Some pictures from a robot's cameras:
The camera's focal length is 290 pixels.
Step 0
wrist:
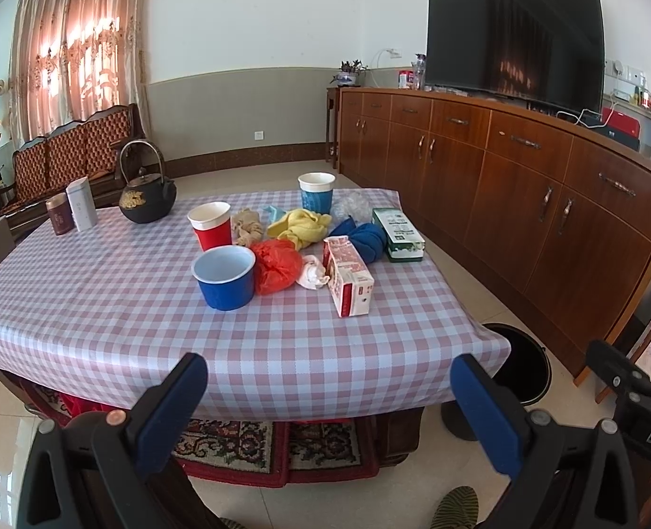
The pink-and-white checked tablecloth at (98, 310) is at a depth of 332 mm.
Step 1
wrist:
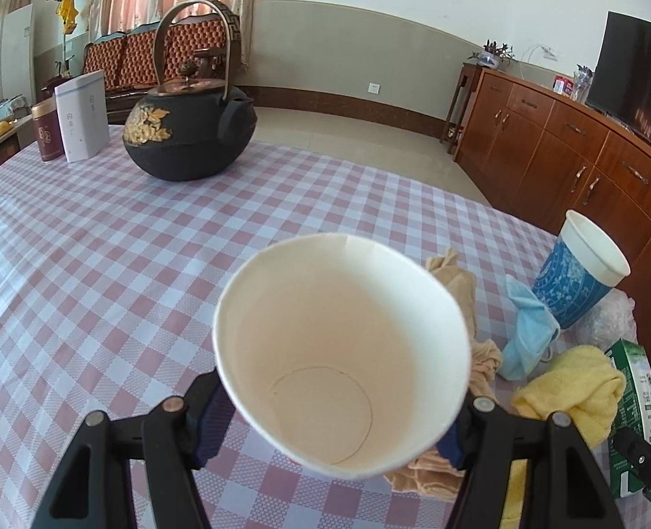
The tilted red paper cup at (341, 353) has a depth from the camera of 119 mm.
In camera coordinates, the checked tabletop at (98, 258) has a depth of 174 mm.
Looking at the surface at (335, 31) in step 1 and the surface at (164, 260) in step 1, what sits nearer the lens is the surface at (164, 260) in step 1.
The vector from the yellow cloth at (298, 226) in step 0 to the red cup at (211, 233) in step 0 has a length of 137 mm.
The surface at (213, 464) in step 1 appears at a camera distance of 100 mm.
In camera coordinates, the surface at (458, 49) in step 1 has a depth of 1688 mm.
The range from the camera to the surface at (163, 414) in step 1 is 64 mm.
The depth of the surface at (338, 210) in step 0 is 528 mm.
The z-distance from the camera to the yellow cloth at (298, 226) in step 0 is 454 mm.
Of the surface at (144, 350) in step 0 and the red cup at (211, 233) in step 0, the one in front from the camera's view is the surface at (144, 350) in step 0.
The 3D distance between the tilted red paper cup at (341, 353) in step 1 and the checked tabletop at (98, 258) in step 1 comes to 196 mm.
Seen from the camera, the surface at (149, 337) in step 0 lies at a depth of 300 mm.
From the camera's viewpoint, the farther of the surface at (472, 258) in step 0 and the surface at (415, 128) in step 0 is the surface at (415, 128) in step 0.
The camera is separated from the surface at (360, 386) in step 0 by 297 mm.
